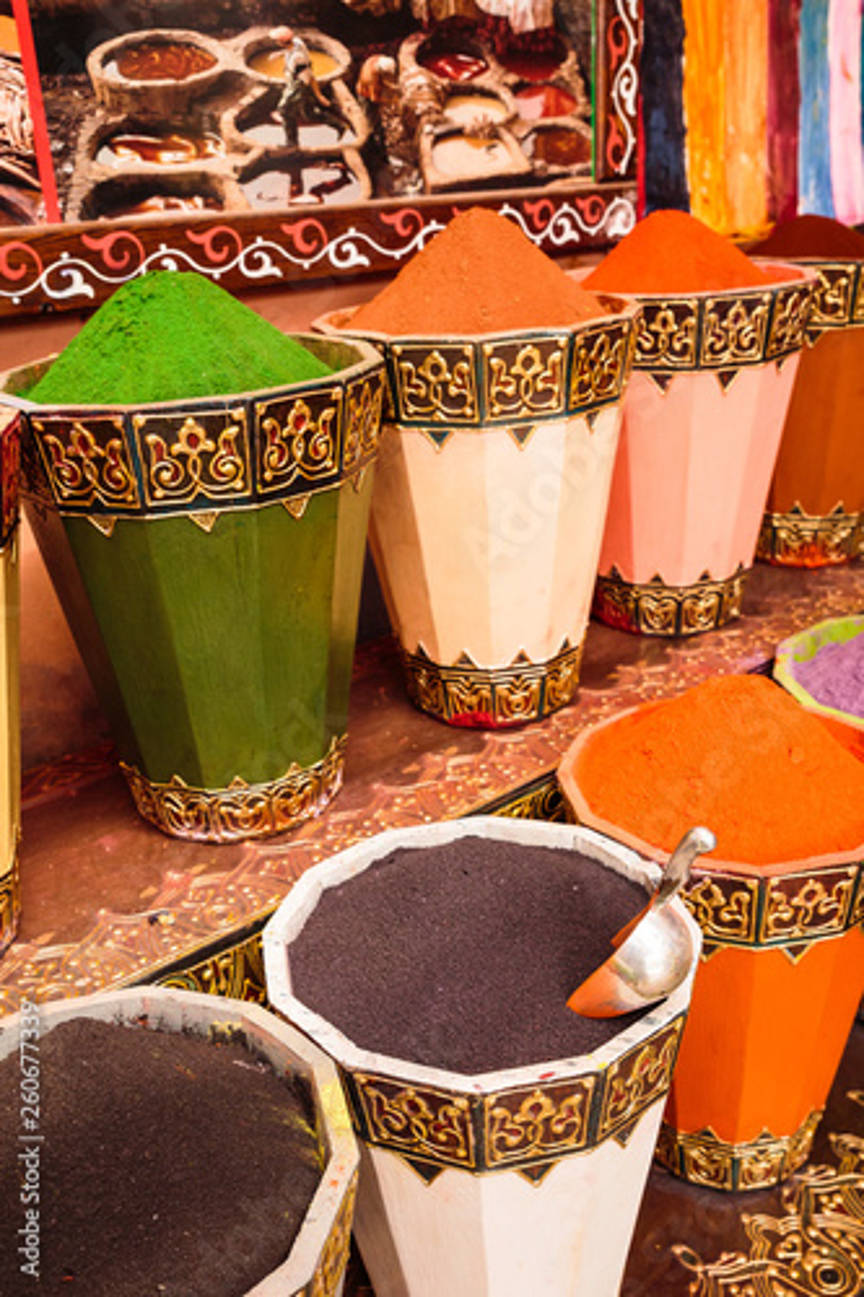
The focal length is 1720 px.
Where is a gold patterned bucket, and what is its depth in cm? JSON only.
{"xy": [494, 509], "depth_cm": 139.2}
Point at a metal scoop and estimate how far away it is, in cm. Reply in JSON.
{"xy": [647, 945], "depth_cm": 110.1}
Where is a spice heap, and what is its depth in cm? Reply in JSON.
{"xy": [465, 953], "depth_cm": 117.0}
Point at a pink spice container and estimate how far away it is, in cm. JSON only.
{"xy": [699, 452], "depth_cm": 160.8}
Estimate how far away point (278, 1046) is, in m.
1.058
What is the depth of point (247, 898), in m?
1.269
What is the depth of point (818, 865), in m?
1.247
